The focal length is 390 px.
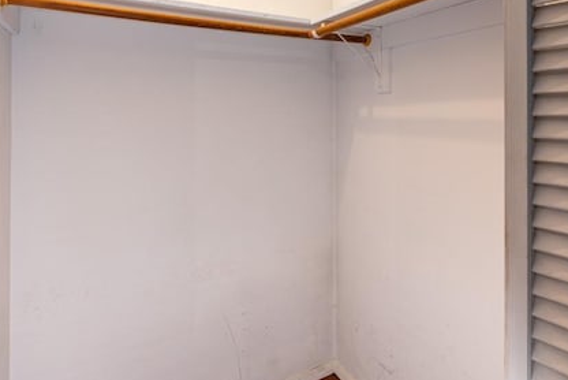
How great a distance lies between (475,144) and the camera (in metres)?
1.33

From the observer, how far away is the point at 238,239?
199 centimetres

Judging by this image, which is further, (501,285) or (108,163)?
(108,163)

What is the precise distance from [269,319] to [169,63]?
4.49ft

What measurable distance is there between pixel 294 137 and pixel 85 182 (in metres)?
0.98

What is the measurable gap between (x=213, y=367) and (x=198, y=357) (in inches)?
3.9

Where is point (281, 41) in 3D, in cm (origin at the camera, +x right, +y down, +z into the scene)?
(-1, -76, 194)

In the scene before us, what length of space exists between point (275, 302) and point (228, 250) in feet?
1.32

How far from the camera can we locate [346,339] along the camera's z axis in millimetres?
2224

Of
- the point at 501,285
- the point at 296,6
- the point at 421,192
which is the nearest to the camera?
the point at 501,285

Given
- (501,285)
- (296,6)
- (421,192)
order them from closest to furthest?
(501,285), (421,192), (296,6)

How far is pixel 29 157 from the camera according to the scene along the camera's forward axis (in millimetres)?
1562

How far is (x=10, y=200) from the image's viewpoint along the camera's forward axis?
1.54 metres

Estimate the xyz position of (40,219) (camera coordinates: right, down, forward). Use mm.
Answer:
(-929, 104, 1605)

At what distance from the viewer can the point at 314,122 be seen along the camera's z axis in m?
2.09

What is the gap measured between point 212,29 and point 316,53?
618 mm

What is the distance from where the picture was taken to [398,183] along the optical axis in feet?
5.70

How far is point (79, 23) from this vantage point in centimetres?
158

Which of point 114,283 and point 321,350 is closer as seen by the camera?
point 114,283

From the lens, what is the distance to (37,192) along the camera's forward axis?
5.22ft

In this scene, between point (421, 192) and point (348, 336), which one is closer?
point (421, 192)

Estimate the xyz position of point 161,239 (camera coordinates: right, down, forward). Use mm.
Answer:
(-540, 216, 1832)

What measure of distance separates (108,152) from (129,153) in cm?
8
